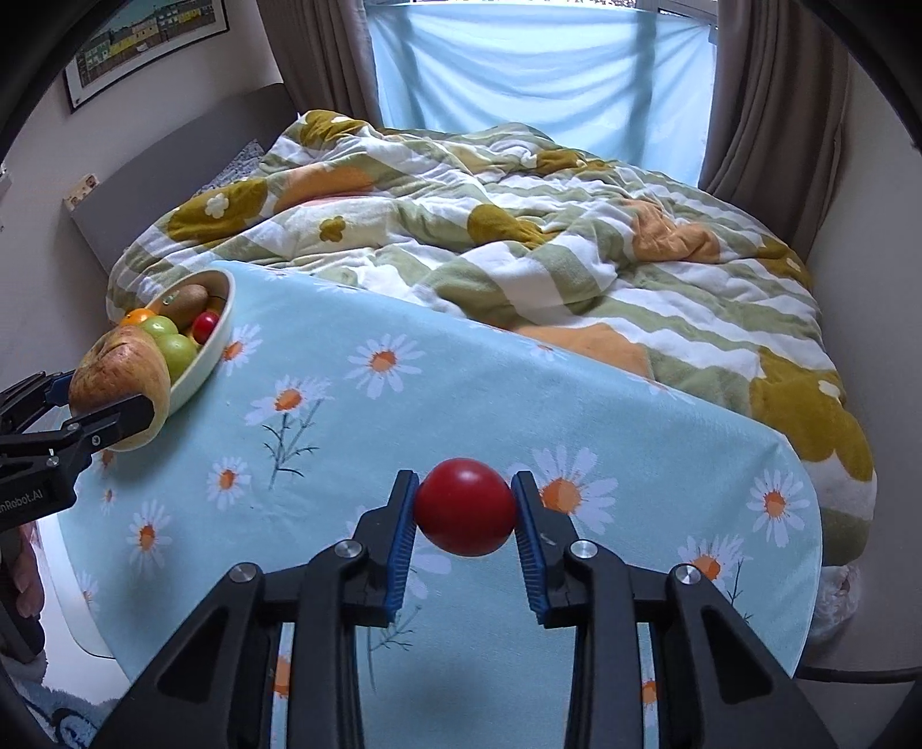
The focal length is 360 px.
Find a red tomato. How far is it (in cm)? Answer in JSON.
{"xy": [465, 510], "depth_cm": 10.1}
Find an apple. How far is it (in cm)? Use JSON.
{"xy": [177, 350], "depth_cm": 21.4}
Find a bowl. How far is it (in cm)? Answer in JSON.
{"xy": [219, 282], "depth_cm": 29.4}
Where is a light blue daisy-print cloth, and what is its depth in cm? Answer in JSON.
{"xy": [334, 388], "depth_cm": 23.4}
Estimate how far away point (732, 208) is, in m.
0.70
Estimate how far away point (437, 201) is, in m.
0.66
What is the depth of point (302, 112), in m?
1.10
